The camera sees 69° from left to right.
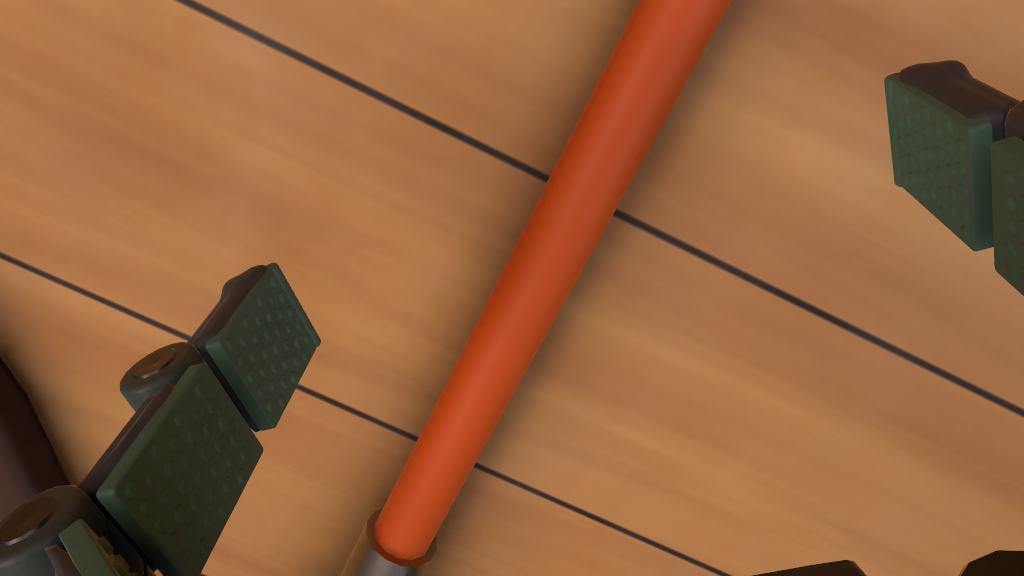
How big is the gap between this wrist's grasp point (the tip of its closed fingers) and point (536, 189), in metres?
0.06

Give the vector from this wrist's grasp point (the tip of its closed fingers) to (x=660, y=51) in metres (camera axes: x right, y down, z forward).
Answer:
(0.025, -0.045, 0.019)

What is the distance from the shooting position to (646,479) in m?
0.27

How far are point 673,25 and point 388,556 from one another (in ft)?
0.65

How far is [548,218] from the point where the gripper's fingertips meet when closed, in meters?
0.04

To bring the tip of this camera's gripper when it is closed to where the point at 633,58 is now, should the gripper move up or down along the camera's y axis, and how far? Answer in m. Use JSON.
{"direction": "up", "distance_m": 0.044}

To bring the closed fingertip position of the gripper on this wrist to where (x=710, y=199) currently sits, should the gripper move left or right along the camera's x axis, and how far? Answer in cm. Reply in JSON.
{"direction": "right", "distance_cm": 4.7}

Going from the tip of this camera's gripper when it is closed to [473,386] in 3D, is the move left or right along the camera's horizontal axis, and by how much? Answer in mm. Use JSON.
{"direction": "left", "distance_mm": 25}

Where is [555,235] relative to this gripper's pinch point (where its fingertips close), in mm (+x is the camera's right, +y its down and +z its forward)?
(-1, 0, 42)

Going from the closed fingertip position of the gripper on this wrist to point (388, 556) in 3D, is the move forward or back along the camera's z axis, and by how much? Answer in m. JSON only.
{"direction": "forward", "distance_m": 0.095}

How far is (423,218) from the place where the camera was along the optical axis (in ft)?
0.78

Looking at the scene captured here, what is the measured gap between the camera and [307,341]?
18.1cm

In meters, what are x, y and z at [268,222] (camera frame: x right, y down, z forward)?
(-0.079, -0.021, 0.243)

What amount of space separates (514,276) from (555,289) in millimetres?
13

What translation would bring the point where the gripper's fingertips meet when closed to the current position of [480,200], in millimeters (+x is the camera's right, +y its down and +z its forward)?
(-23, -13, 64)

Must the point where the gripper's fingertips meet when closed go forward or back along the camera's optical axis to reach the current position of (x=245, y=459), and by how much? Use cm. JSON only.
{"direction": "back", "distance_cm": 2.2}

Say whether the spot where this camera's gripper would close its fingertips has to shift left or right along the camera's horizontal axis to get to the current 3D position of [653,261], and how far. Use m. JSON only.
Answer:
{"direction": "right", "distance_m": 0.032}

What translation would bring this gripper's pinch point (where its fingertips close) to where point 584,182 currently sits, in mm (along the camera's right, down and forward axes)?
(7, -14, 35)

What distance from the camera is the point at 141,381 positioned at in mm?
143

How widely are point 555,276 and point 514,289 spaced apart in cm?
1.3
